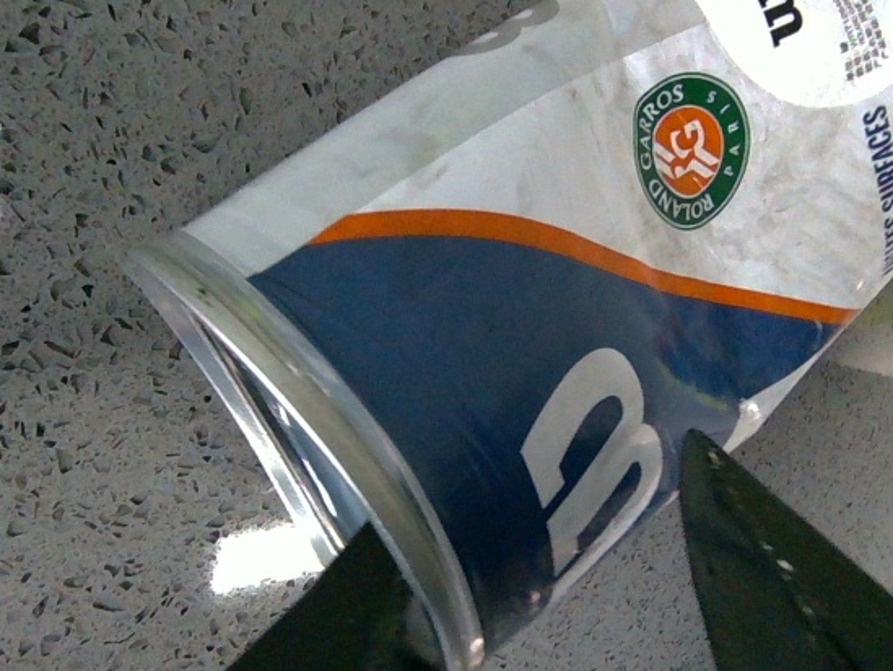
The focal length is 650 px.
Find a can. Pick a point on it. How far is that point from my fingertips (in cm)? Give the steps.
Where the fingertips would meet: at (562, 456), depth ≈ 10.2 cm
Can: at (579, 251), depth ≈ 9.4 cm
Forward = object depth - fingertip depth = 9.4 - 10.2 = -0.8 cm
Right of the fingertips ≈ 0.2 cm
Down from the fingertips ≈ -3.1 cm
Straight-line distance = √(forward² + right² + down²) = √((-0.8)² + 0.2² + (-3.1)²) = 3.2 cm
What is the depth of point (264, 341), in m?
0.068
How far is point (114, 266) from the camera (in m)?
0.111
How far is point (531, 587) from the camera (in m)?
0.086
